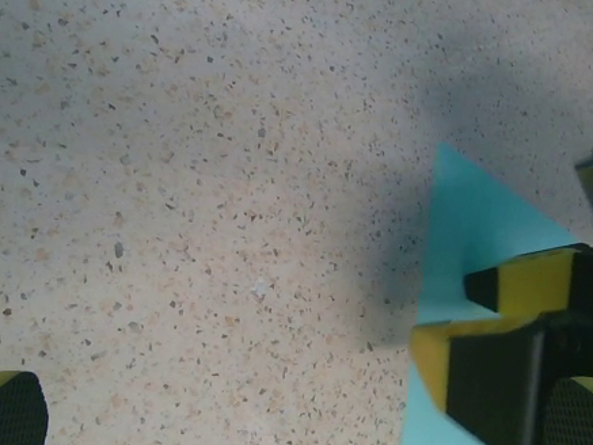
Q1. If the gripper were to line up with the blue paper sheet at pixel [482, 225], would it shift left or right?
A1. Right

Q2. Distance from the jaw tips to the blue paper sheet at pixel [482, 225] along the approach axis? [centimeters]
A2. Approx. 23.5 cm

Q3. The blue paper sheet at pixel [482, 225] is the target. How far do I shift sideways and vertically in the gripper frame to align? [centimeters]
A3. Right by 12.1 cm; down by 9.5 cm

